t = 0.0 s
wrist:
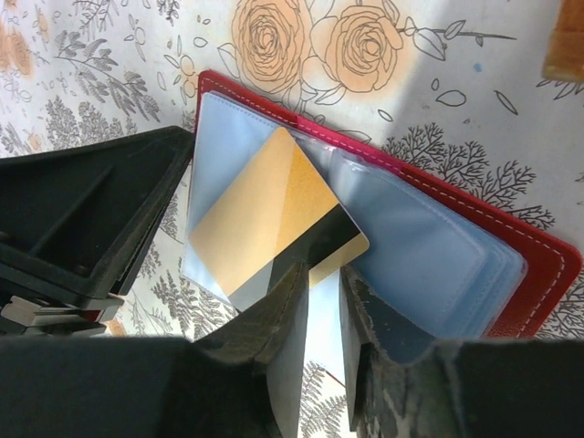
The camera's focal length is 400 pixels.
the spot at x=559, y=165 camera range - 0.098 meters
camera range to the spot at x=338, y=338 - 0.164 meters
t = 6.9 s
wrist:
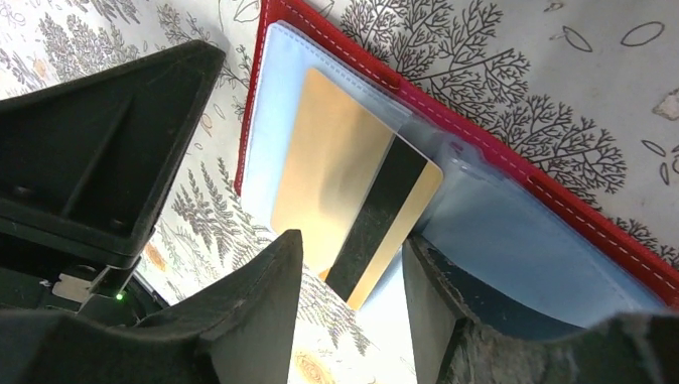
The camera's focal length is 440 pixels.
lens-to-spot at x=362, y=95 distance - 0.126 meters
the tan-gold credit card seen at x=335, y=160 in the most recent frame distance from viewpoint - 0.144 meters
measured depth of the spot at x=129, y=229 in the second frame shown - 0.151 meters
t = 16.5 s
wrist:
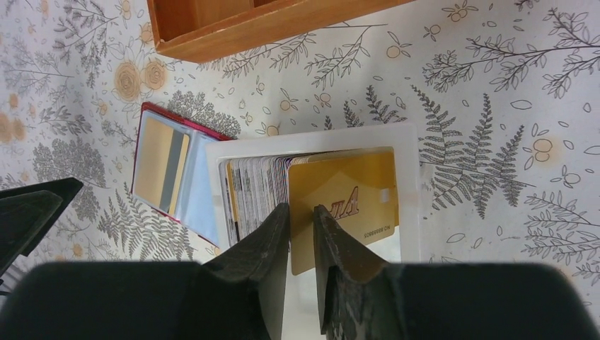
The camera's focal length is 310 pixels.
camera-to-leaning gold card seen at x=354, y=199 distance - 0.156 meters
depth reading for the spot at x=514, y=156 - 0.184 meters
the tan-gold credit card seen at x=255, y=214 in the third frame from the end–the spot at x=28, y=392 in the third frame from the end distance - 0.136 meters
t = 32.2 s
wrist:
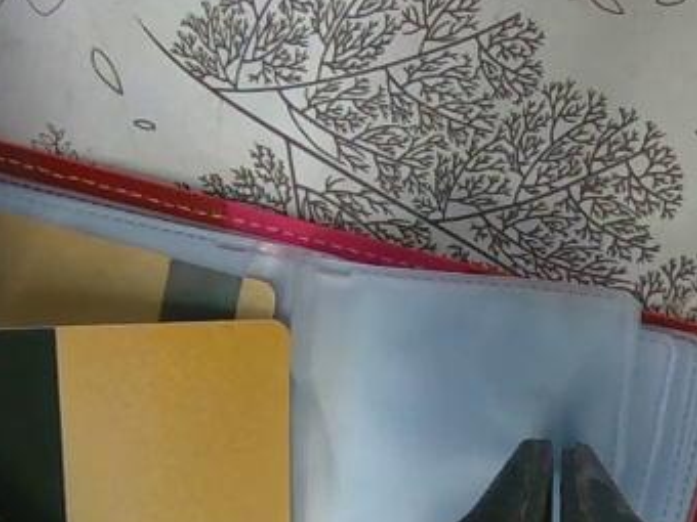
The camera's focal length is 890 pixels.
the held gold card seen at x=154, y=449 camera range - 0.148 meters
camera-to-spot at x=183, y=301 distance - 0.160 meters
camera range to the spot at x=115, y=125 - 0.174 meters
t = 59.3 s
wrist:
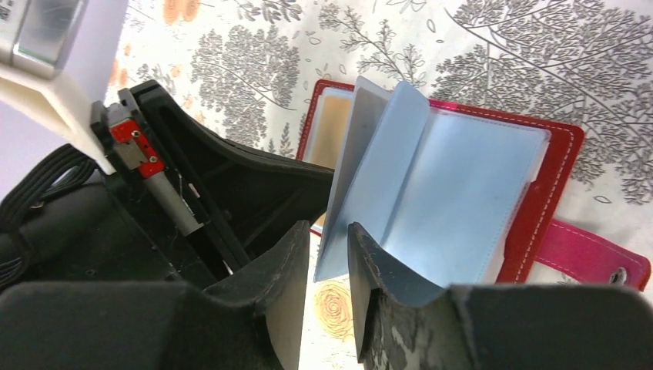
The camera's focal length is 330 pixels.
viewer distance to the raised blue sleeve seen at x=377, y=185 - 0.164 meters
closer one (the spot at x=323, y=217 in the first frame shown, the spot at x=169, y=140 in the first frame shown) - the spot at x=323, y=217 in the first frame shown
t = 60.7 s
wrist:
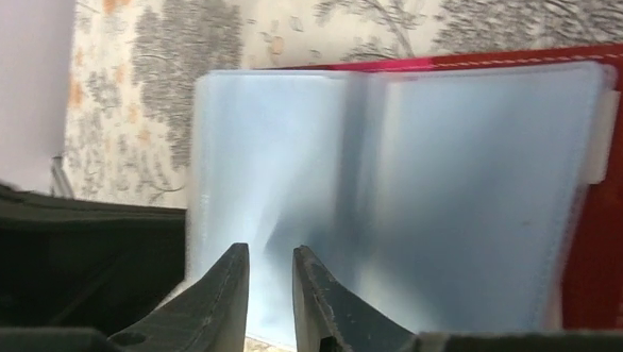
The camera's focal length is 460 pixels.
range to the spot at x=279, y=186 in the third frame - 0.166 meters
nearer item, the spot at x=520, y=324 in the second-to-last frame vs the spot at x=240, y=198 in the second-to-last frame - the spot at x=520, y=324 in the second-to-last frame
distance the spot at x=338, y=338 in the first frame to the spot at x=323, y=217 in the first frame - 0.055 meters
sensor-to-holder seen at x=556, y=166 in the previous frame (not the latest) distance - 0.151 meters
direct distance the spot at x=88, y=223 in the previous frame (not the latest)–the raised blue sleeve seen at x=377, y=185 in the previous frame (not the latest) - 0.122 meters
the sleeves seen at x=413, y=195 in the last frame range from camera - 0.132 meters
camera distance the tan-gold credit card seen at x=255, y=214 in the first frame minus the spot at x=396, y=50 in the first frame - 0.050 meters
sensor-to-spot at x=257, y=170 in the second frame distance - 0.179 meters
